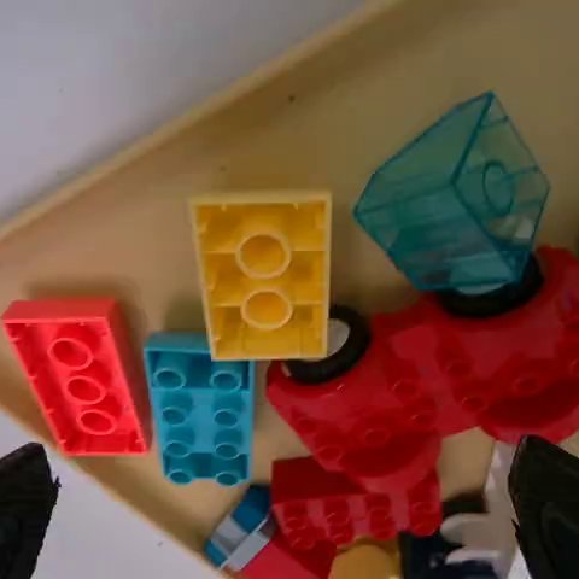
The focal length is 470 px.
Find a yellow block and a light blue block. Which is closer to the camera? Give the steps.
Yellow block: pixel (311, 278), depth: about 12.4 cm
Light blue block: pixel (203, 411), depth: about 15.1 cm
Depths: 12.4 < 15.1
Answer: yellow block
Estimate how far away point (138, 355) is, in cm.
16.2
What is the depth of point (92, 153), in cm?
12.4
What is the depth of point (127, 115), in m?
0.119
